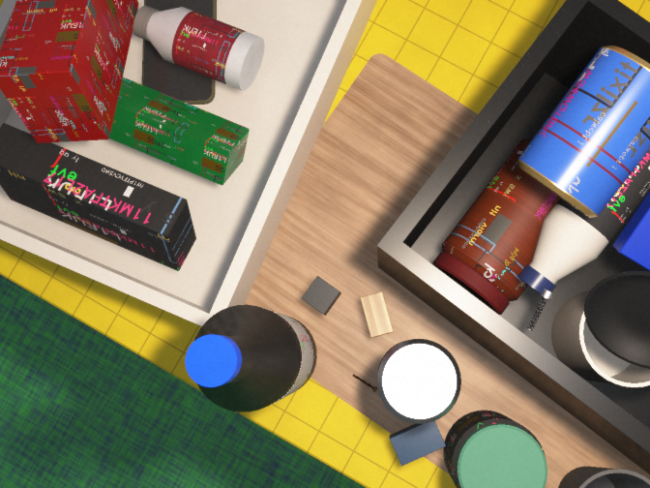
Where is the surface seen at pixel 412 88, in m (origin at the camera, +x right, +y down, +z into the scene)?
(0.085, -0.150, 0.802)

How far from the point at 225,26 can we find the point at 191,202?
168 mm

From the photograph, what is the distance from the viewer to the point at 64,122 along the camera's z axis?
2.296ft

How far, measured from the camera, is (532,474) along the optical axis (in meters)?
0.639

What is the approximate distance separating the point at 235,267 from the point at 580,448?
0.353 metres

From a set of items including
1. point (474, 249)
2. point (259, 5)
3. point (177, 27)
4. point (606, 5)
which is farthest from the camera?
point (259, 5)

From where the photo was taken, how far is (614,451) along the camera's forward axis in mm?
749

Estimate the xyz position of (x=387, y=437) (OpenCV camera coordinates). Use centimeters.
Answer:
(5.8, 17.8, 76.6)

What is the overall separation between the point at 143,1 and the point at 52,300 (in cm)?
30.6

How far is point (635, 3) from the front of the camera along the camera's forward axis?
0.800 metres

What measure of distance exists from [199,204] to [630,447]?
0.438m

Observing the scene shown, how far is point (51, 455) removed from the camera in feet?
4.955

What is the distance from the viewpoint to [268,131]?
80.6 centimetres

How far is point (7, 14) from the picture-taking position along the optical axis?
761 mm

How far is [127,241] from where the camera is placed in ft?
2.515

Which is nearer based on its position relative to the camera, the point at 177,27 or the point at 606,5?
the point at 606,5

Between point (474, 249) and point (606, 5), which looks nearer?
point (606, 5)
